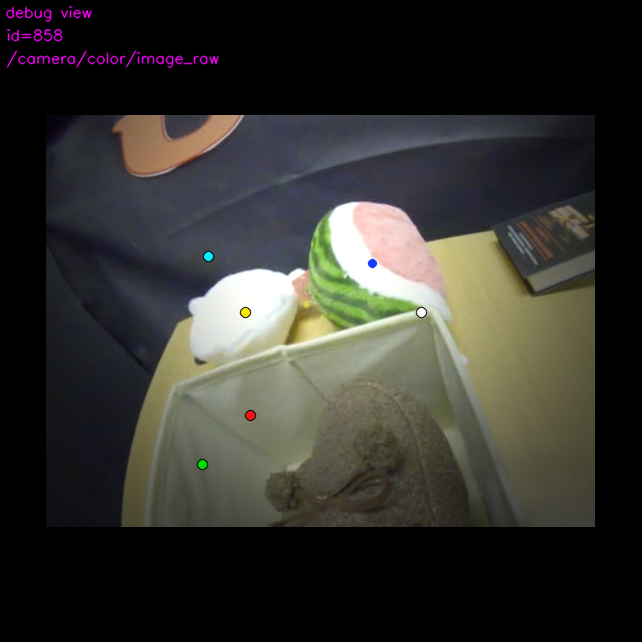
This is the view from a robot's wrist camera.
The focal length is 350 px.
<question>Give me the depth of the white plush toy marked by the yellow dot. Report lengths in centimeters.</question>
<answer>43.8 centimeters</answer>
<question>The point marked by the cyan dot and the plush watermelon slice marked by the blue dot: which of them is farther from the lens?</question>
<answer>the point marked by the cyan dot</answer>
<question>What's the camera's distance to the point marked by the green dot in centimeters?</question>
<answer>22.8 centimeters</answer>
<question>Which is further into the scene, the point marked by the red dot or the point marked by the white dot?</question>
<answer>the point marked by the red dot</answer>
